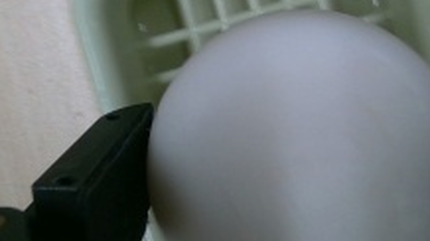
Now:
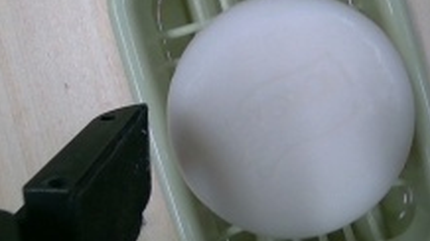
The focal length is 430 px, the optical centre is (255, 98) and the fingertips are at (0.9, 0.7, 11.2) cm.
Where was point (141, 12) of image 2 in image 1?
[114, 17]
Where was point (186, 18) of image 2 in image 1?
[174, 21]
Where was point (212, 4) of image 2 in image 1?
[205, 7]
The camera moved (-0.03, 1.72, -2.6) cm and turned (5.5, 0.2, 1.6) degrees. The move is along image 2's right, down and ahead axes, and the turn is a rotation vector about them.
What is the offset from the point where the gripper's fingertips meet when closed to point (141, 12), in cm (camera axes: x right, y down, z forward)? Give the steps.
Match in image 1: (114, 17)
Lens distortion: small
Without the rotation = (114, 17) rotated by (-5.5, -0.2, -1.6) degrees = (113, 63)
Parallax in y = 63 − 12 = 51 px
Pixels from centre = 63 − 98 = -35 px
Depth = (focal length × move down − pixels from centre × move ahead) / parallax = (430 × 1.72 − (-35) × (-2.6)) / 51 = (739.6 − 91) / 51 = 648.6 / 51 = 12.7 cm
Right of the camera = (x − centre x) × depth / focal length = (141 − 255) × 12.7 / 430 = -3.4 cm
Down from the camera = (y − centre y) × depth / focal length = (12 − 98) × 12.7 / 430 = -2.5 cm
From the fingertips = (right, down, depth) − fingertips = (-3.4, -2.5, 12.7) − (0.9, 0.7, 11.2) = (-4.3, -3.2, 1.5) cm
Is that point where the fingertips would close? no
